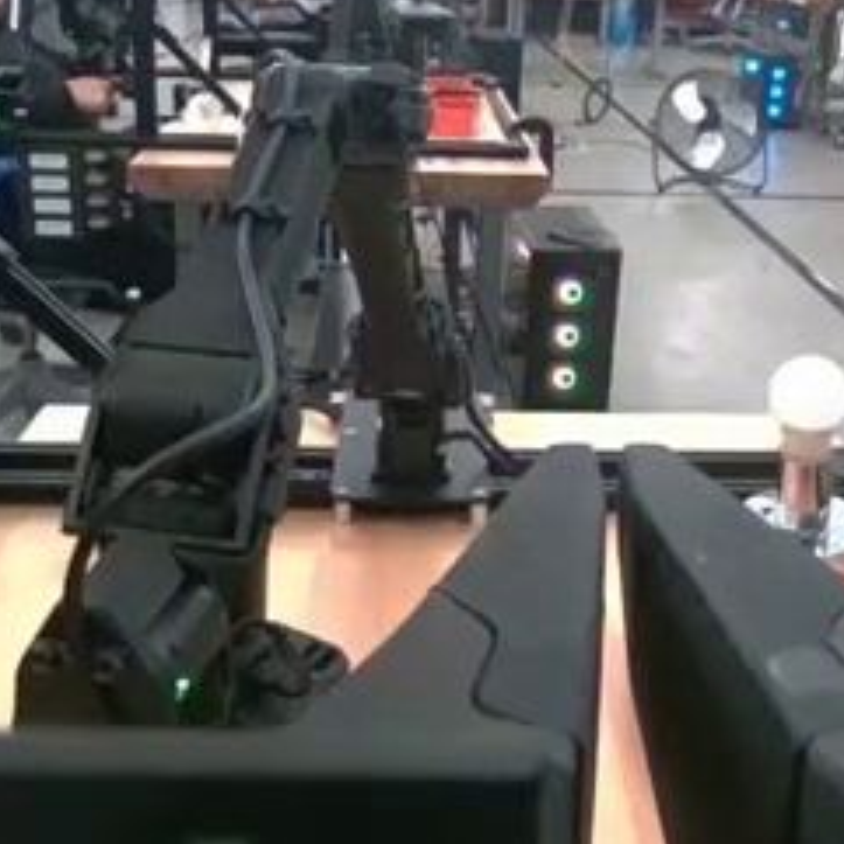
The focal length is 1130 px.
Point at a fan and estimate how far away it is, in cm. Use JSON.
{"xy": [705, 113], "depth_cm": 548.8}
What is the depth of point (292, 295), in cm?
50.9
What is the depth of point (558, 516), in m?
0.084
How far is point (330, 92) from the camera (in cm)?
57.0
